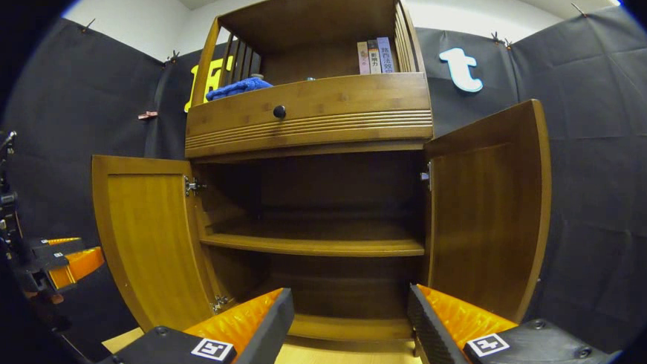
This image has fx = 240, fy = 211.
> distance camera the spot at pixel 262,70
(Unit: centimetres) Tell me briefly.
84.2 centimetres or so.
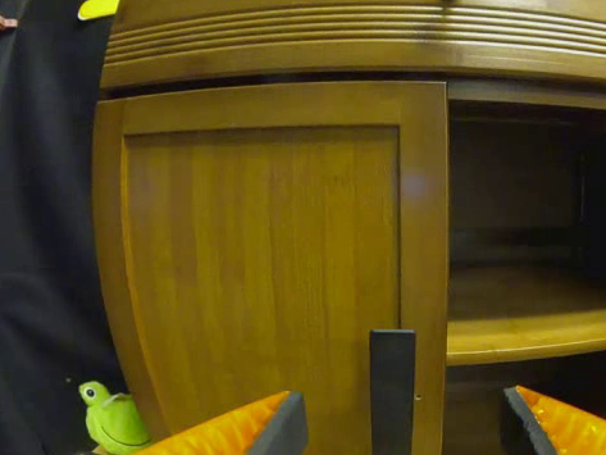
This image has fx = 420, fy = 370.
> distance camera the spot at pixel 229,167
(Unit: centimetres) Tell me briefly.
29.5 centimetres or so.
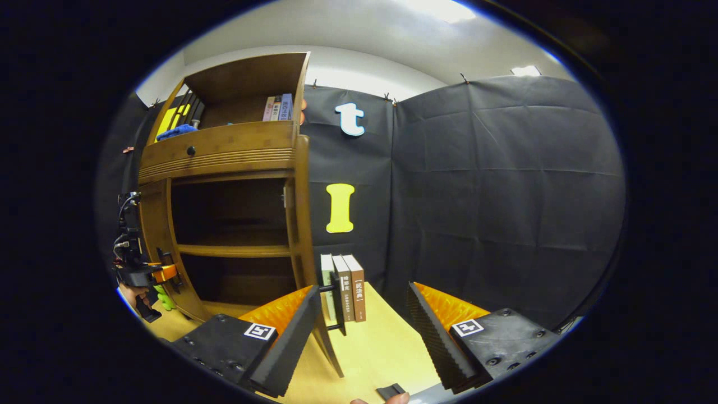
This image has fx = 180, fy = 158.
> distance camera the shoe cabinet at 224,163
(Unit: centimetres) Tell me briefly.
33.2 centimetres or so.
